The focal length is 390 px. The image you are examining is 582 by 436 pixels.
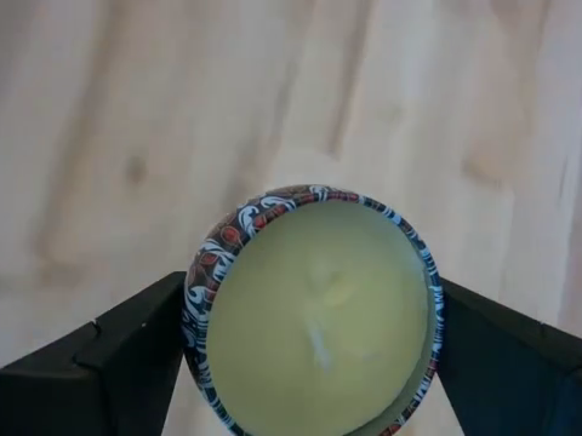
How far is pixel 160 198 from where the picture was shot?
26.5 centimetres

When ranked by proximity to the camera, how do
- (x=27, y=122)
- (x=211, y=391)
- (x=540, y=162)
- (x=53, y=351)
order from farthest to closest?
(x=540, y=162) > (x=27, y=122) > (x=211, y=391) > (x=53, y=351)

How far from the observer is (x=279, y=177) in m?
0.281

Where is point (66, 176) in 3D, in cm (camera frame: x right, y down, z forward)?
(-15.2, -2.8, 25.5)

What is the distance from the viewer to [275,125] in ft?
0.937

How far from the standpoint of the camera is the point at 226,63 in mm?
286

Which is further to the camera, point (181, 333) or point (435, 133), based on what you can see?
point (435, 133)

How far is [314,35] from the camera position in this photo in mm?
301

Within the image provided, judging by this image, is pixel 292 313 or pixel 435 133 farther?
pixel 435 133

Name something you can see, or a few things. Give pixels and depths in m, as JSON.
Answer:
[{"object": "candle tin", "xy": [315, 308], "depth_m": 0.091}]

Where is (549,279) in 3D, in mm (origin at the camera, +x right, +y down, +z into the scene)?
(197, 47, 308)

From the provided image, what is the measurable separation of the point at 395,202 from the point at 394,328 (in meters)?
0.208

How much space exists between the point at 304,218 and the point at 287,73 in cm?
23.3

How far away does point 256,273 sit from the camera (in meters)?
0.085

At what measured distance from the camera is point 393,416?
0.097m

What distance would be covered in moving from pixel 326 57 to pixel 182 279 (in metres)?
0.250

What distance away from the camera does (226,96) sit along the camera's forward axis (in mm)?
282

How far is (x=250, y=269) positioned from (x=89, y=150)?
0.226 m
